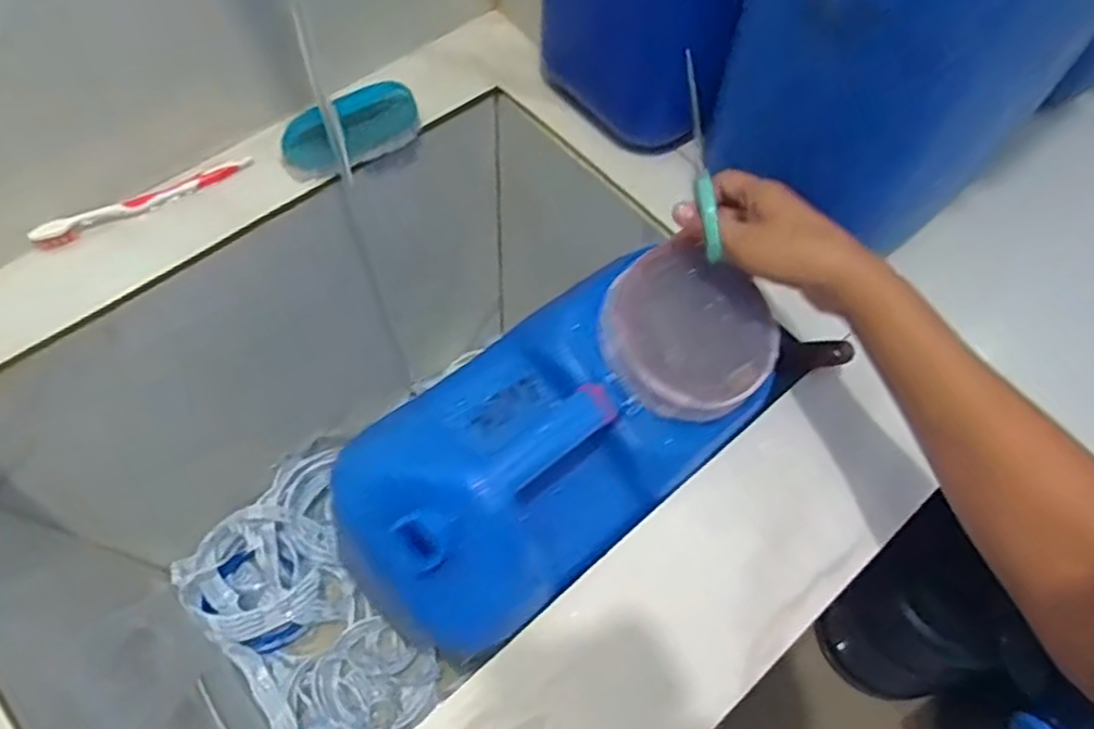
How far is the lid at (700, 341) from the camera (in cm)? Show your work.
Edge pixels: (624, 270), (751, 397)
Physical size across the view ≈ 12.3 cm
Size in pixels = √((751 - 624)² + (397 - 270)²) = 180 px
Focal length ≈ 720 px
Depth = focal length · physical size / size in pixels = 720 · 12.3 / 180 = 49.2 cm
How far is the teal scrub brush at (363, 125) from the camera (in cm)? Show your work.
Edge pixels: (282, 158), (416, 102)
Physical size across the view ≈ 12.5 cm
Size in pixels = √((416 - 282)² + (158 - 102)²) = 145 px
Depth = focal length · physical size / size in pixels = 720 · 12.5 / 145 = 62.1 cm
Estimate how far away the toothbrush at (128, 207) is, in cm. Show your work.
Edge pixels: (29, 241), (252, 165)
Physical size across the view ≈ 19.5 cm
Size in pixels = √((252 - 29)² + (241 - 165)²) = 236 px
Depth = focal length · physical size / size in pixels = 720 · 19.5 / 236 = 59.5 cm
